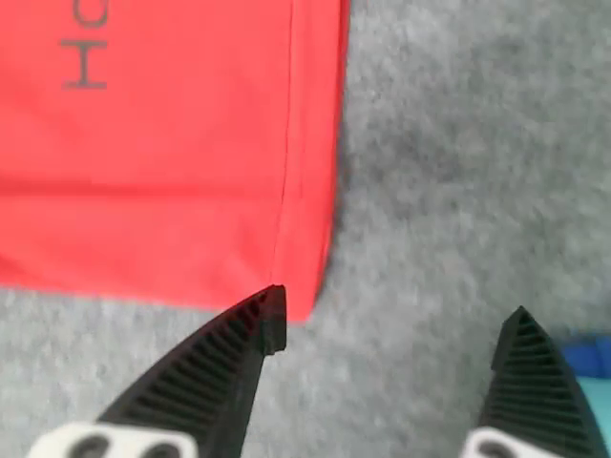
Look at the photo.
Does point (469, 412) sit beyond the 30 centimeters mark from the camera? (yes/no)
No
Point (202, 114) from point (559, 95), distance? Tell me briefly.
Roughly 13.3 centimeters.
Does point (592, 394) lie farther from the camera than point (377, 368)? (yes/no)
No
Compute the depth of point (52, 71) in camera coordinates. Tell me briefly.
I'd estimate 15.5 centimeters.
